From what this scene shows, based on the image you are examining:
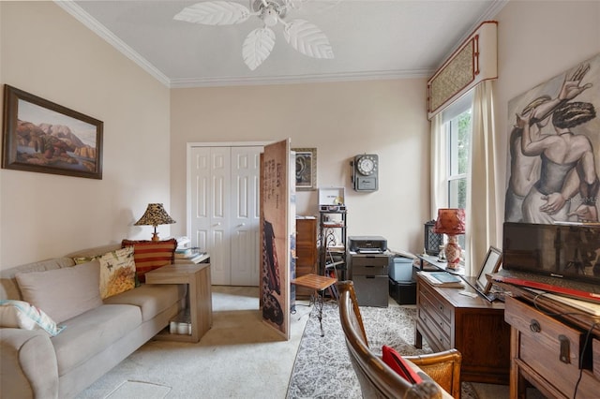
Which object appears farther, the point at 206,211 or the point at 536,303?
the point at 206,211

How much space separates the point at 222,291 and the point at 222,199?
136 centimetres

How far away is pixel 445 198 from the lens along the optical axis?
3215mm

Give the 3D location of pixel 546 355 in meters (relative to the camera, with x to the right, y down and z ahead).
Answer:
(1.13, 0.72, 1.11)

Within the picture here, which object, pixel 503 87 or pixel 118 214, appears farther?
pixel 118 214

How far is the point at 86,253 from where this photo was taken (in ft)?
8.01

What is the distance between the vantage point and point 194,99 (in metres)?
3.81

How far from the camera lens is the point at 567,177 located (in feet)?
5.08

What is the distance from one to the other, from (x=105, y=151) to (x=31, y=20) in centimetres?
118

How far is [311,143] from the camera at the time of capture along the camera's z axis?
3.62m

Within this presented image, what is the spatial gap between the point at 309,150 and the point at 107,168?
2505 millimetres

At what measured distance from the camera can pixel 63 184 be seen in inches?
88.8

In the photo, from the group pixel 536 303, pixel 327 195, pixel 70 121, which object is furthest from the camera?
pixel 327 195

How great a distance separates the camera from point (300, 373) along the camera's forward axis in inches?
74.6

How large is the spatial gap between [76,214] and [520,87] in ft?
13.6

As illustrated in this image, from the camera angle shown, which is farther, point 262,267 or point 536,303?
point 262,267

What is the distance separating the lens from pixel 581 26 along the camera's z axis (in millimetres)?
1499

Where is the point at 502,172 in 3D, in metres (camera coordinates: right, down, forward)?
(1.77, -0.23, 2.12)

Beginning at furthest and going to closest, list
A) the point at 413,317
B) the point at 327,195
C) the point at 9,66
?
the point at 327,195, the point at 413,317, the point at 9,66

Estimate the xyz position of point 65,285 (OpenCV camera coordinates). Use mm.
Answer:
(-1751, 640, 1804)

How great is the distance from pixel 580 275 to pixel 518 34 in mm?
1957

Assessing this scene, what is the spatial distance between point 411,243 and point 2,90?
4.41 metres

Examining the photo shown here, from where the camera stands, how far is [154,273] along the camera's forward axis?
7.66 feet
